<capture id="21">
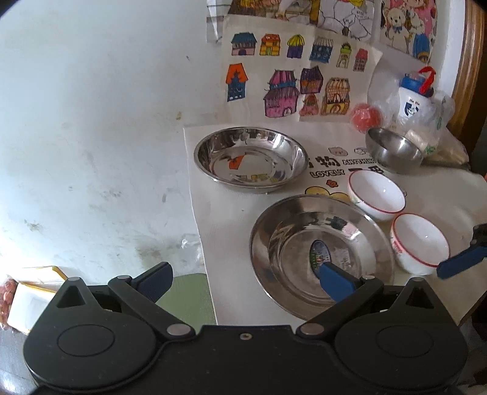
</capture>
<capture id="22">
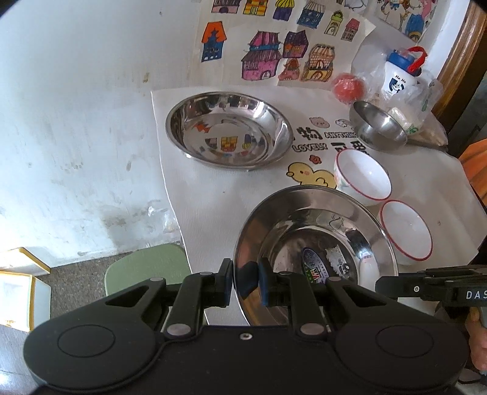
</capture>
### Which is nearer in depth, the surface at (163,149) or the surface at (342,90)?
surface at (163,149)

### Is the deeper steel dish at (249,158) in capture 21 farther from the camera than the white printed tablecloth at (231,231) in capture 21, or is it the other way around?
deeper steel dish

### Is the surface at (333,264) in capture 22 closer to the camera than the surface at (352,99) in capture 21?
Yes.

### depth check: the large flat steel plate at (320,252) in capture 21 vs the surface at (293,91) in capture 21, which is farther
surface at (293,91) in capture 21

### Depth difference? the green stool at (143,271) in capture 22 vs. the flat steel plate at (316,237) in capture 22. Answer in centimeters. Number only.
28.1

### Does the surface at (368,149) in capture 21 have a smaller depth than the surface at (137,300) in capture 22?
No.

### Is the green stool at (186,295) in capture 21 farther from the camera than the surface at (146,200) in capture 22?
No.

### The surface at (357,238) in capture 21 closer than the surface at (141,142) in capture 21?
Yes.

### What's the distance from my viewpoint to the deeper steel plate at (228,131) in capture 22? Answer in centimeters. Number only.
29.8

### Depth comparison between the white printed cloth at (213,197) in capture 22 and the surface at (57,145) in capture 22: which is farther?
surface at (57,145) in capture 22

